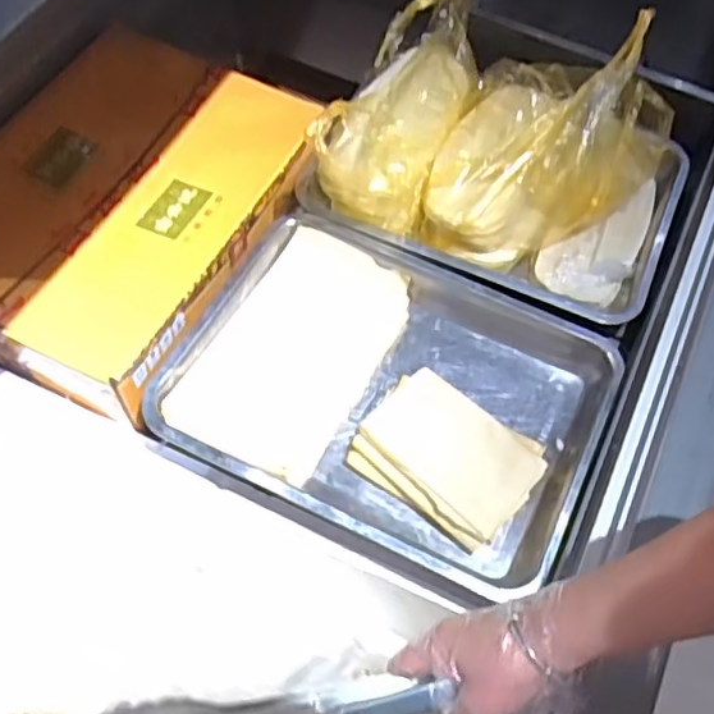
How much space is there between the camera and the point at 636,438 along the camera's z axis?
843 millimetres

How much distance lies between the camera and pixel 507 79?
907mm

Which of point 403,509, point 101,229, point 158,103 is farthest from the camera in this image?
point 158,103

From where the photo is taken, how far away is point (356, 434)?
2.349 feet

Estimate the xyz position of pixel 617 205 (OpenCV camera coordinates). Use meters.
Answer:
(0.283, -0.164, 0.831)

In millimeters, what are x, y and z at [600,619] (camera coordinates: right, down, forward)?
(146, 158, 446)

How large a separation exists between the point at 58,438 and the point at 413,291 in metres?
0.383

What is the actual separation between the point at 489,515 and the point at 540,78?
0.531 metres

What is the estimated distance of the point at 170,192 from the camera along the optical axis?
80.5 cm

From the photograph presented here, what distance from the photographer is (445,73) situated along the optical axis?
873 millimetres

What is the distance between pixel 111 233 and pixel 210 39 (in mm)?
602

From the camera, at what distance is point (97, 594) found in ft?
2.423

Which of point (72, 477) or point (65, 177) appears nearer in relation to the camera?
point (72, 477)

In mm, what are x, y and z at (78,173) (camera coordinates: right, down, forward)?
(-287, -189, 817)

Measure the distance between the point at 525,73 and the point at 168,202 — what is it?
0.440 metres

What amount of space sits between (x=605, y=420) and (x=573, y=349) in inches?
3.45

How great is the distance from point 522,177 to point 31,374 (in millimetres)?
530

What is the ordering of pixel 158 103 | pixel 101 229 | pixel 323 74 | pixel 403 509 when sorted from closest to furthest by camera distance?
pixel 403 509 → pixel 101 229 → pixel 158 103 → pixel 323 74

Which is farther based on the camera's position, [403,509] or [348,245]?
[348,245]

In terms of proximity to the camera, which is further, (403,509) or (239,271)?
(239,271)

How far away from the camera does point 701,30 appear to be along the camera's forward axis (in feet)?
4.284

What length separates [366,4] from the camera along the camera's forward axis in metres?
1.048

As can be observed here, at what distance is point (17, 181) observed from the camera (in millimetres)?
800
